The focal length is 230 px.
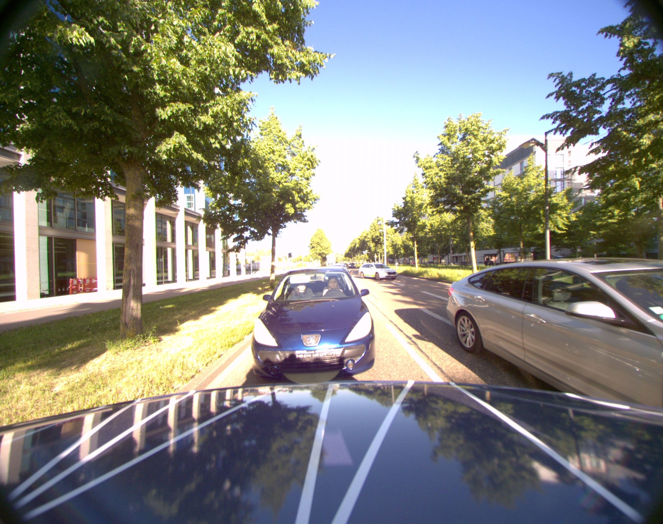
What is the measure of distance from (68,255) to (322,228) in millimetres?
42586

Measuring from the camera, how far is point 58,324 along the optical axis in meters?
7.24

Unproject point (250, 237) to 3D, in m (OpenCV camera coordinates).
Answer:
(-5.56, -1.83, 15.72)

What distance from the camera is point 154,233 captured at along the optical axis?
61.8 ft

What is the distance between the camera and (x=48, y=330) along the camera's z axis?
22.0ft

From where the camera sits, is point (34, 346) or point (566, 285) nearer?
point (566, 285)

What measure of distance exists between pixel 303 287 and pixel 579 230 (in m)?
37.3

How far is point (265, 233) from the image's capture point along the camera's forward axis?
16463mm

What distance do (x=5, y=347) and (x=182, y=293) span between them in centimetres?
962

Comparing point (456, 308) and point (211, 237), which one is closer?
point (456, 308)

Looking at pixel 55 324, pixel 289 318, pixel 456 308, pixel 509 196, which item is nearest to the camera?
pixel 289 318

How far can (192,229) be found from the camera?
2970cm

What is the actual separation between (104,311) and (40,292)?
6100 mm

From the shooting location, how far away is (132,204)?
14.0 ft

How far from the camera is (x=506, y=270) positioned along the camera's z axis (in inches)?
969

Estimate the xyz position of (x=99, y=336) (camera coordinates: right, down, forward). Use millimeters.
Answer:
(-5786, 1771, 5771)

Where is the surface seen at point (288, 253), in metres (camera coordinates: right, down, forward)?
(-5.62, -1.39, 29.69)

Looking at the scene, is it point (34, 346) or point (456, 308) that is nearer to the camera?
point (456, 308)

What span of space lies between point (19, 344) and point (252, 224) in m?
8.63

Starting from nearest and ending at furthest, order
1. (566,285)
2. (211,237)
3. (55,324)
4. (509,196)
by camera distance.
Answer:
(566,285)
(55,324)
(509,196)
(211,237)

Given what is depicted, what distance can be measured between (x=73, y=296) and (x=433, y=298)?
19.1 metres

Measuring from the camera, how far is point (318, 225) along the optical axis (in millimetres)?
54456

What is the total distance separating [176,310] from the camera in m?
8.58
